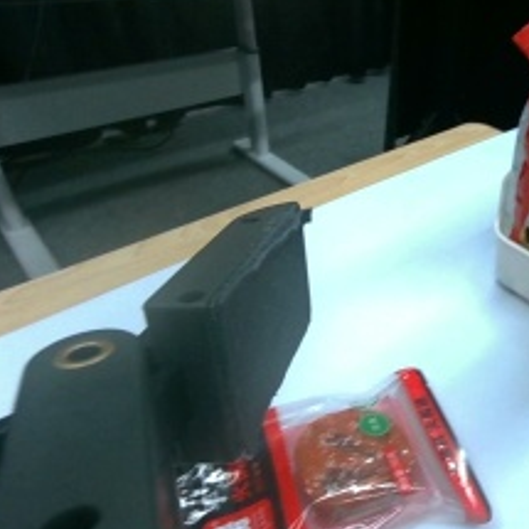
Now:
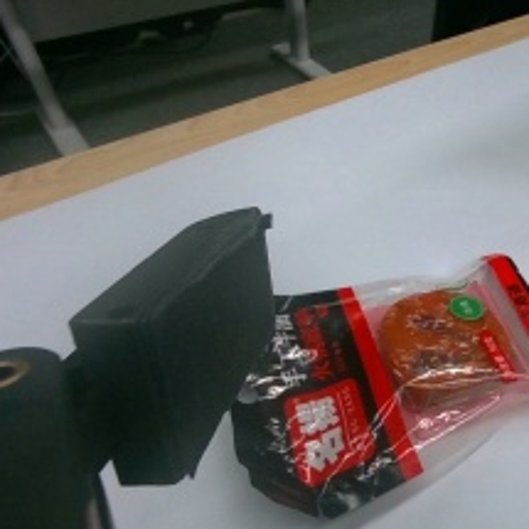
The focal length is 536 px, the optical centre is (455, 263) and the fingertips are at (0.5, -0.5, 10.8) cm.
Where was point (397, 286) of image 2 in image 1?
[317, 404]
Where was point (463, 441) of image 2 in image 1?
out of view
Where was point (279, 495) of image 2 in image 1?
out of view
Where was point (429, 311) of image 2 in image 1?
[340, 429]
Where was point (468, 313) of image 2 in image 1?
[376, 430]
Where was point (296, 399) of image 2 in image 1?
[214, 523]
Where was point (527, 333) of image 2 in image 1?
[430, 444]
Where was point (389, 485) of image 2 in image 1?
out of view
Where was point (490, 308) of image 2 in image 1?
[398, 422]
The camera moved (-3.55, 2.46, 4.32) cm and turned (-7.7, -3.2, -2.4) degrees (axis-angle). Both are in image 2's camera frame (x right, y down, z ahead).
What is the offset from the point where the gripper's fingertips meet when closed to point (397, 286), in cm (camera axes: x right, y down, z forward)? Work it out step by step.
In image 1: (317, 404)
Lens distortion: small
Corrected for the turn = (317, 404) rotated by (7.7, 3.2, 2.4) degrees = (347, 323)
Shift in x = 347 - 397 = -50 px
Pixels from centre = 347 - 455 = -108 px
Depth = (focal length * move right - pixels from centre * move ahead) / shift = (536 * (-3.55) - (-108) * 4.32) / (-50) = (-1902.8 - (-466.56)) / (-50) = -1436.24 / (-50) = 28.7 cm
Right of the camera = (x - centre x) * depth / focal length = (397 - 455) * 28.7 / 536 = -3.1 cm
Down from the camera = (y - centre y) * depth / focal length = (286 - 263) * 28.7 / 536 = 1.2 cm
Offset = (right, down, depth) - fingertips = (-3.1, 1.2, 28.7) - (0.5, -0.5, 10.8) = (-3.6, 1.7, 17.9) cm
Between the fingers? no
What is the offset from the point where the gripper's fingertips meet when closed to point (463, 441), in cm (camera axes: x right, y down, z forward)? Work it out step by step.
In image 1: out of view, so can't triangulate
Depth ~ 23.0 cm
Right of the camera = (x - centre x) * depth / focal length = (463 - 455) * 23.0 / 536 = 0.3 cm
Down from the camera = (y - centre y) * depth / focal length = (441 - 263) * 23.0 / 536 = 7.6 cm
Offset = (right, down, depth) - fingertips = (0.3, 7.6, 23.0) - (0.5, -0.5, 10.8) = (-0.2, 8.1, 12.2) cm
Between the fingers? no
